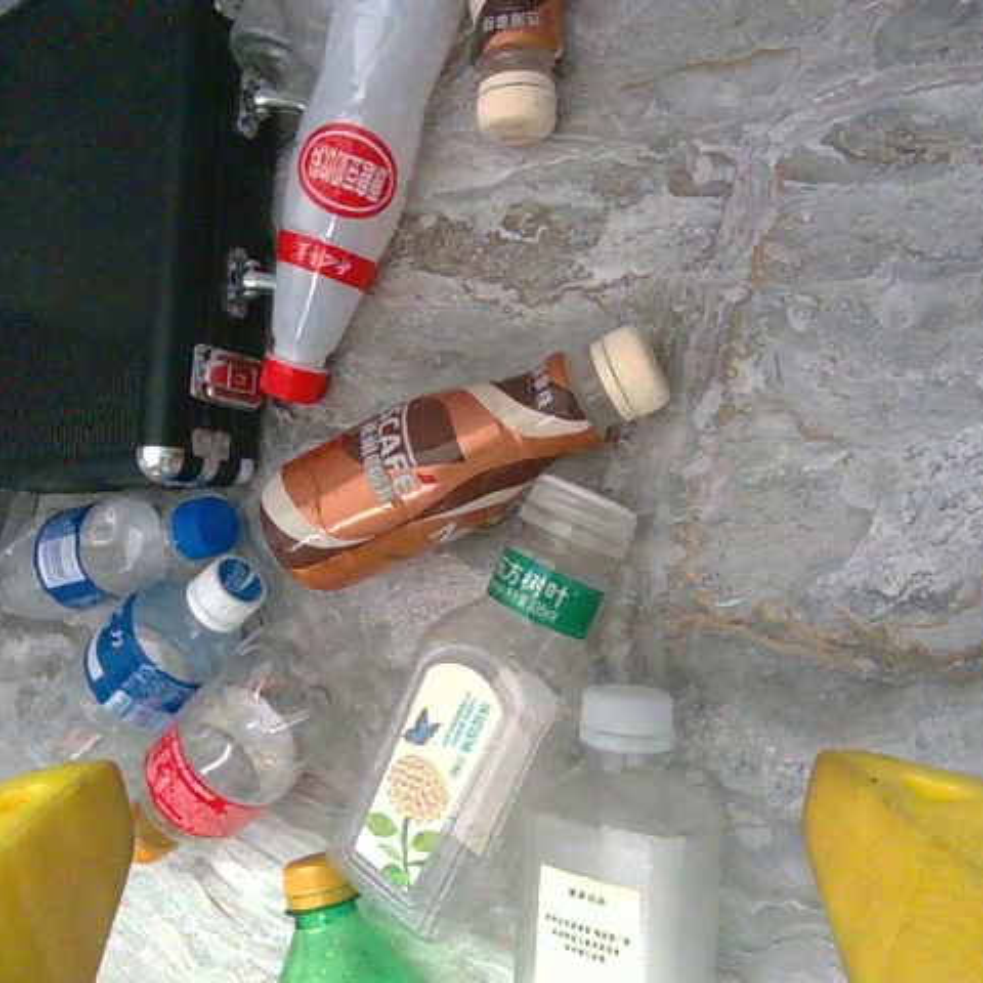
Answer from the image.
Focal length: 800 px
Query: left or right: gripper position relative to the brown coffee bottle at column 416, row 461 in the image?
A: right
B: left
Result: A
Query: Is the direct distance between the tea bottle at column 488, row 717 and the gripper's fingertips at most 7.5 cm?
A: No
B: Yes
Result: A
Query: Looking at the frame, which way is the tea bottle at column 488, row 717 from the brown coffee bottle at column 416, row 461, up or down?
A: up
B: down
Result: B
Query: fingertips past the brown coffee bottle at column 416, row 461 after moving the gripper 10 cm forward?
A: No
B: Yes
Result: A
